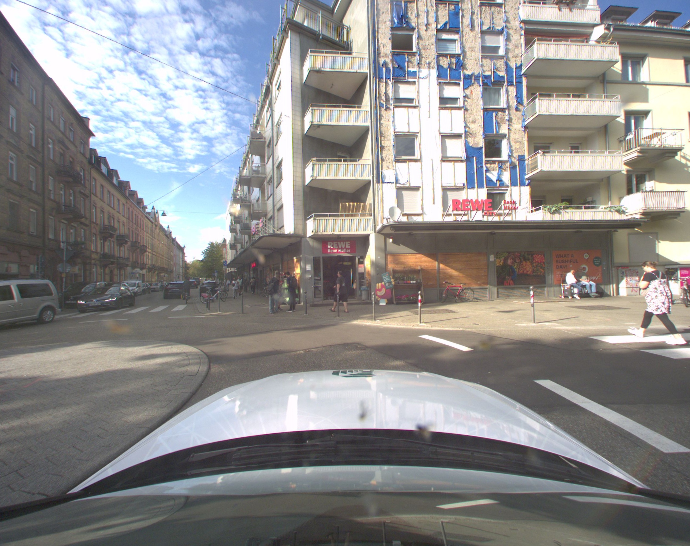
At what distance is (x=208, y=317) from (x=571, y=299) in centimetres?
1675

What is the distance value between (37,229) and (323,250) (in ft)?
81.9

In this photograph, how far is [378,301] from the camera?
12730 millimetres

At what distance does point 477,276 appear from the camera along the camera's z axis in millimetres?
13216

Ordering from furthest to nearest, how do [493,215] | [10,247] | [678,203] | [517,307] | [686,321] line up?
1. [10,247]
2. [678,203]
3. [493,215]
4. [517,307]
5. [686,321]

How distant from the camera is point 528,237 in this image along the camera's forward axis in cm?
1342

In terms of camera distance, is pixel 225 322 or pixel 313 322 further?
pixel 225 322

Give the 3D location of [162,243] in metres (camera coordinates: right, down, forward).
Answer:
(-56.01, -8.23, 77.04)

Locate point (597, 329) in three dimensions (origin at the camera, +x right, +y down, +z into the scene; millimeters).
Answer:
(6295, 1451, 6566)

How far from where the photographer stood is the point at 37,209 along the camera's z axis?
67.9ft

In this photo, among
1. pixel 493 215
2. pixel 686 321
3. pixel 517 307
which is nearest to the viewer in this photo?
pixel 686 321

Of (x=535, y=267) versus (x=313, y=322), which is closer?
(x=313, y=322)

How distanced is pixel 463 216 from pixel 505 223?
2.31 m

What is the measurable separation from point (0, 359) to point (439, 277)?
14.0 metres

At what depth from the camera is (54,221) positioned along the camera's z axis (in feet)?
75.6

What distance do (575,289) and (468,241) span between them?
577 cm

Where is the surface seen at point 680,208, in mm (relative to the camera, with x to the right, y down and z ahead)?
(18240, -3415, 14241)

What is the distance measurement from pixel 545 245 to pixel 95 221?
45321 millimetres

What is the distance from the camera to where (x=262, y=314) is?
427 inches

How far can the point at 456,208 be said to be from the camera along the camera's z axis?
11129 mm

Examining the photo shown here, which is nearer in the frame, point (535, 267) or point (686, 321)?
point (686, 321)

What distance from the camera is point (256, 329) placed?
772 centimetres

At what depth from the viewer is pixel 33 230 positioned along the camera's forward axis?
810 inches
